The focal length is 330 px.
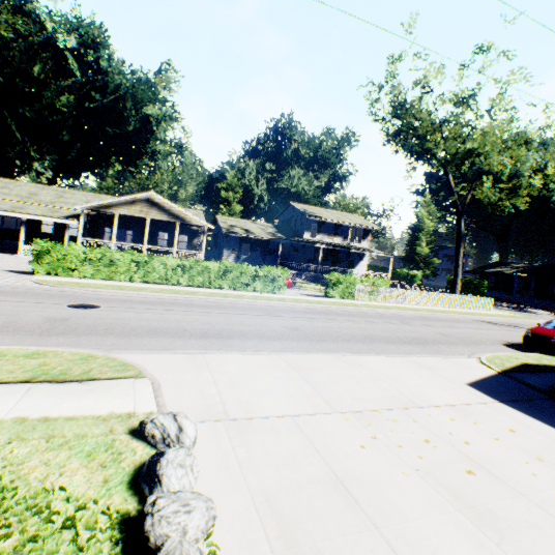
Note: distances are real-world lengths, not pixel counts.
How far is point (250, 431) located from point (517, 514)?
12.3ft

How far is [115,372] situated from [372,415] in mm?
5223

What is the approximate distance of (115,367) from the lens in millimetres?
7186

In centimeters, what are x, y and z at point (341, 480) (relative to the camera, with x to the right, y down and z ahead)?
(86, 272, 463)

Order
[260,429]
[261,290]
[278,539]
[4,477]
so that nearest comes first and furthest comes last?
[278,539] < [4,477] < [260,429] < [261,290]

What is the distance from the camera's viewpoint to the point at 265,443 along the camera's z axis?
527 centimetres

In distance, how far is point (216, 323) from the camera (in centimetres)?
1255

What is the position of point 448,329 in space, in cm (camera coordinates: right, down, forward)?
(922, 276, 1789)

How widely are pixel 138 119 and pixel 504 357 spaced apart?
194 ft

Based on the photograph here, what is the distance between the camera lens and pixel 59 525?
3.46 metres

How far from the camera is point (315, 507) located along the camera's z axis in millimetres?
4097

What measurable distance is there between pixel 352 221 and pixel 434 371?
36892 mm

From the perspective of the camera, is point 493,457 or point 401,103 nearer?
point 493,457

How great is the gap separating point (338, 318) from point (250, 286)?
7.76 m

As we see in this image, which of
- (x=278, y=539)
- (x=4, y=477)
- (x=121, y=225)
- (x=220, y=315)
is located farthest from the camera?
(x=121, y=225)

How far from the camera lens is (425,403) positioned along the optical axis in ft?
24.9

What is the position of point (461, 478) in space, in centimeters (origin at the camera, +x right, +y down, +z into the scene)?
(269, 293, 501)

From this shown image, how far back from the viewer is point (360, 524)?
3.94 m

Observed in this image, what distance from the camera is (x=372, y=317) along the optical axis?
1880cm

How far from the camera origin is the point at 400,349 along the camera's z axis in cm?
1216

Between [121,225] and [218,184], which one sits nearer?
[121,225]

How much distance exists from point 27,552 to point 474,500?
5.08 meters
